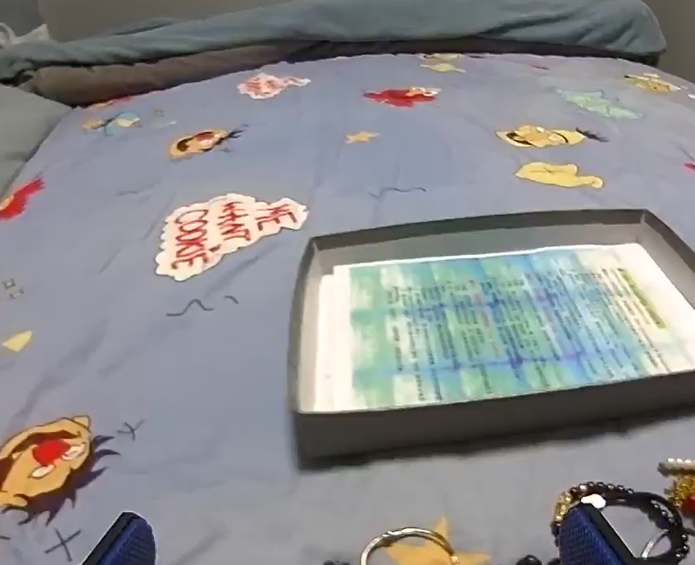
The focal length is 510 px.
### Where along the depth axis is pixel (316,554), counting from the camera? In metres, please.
0.216 metres

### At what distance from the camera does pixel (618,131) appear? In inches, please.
25.8 inches

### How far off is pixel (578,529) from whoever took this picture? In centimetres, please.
9.2 centimetres

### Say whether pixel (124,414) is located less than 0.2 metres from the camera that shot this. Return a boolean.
false

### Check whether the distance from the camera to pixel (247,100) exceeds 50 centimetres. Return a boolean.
true

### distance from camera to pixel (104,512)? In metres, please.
0.236 metres

